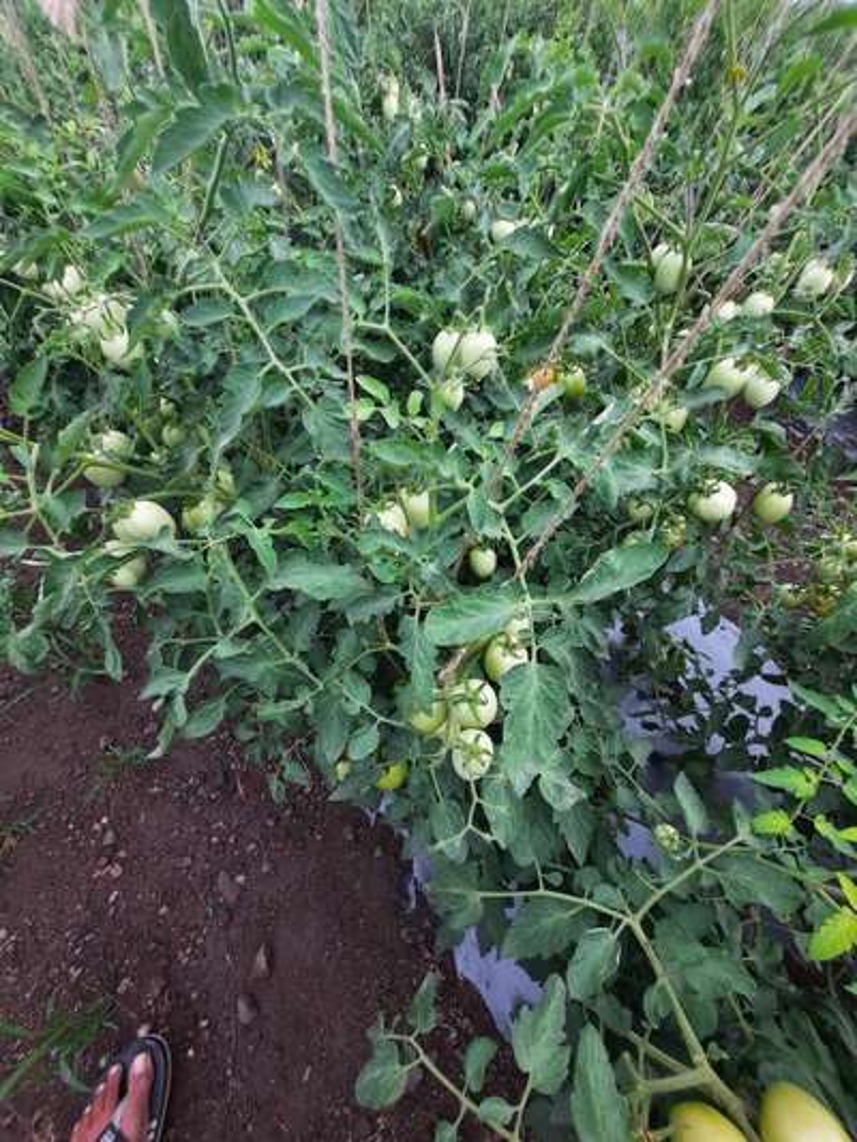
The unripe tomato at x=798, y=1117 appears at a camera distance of 0.422 m.
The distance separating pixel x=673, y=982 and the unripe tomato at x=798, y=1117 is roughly 0.093 m.
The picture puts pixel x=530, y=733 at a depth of 0.425 m.
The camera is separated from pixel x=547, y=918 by 0.557 m.
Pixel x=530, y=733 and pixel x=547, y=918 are 0.209 m apart.
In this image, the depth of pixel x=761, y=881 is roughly 0.503 m.
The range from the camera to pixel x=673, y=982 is 0.498 m.
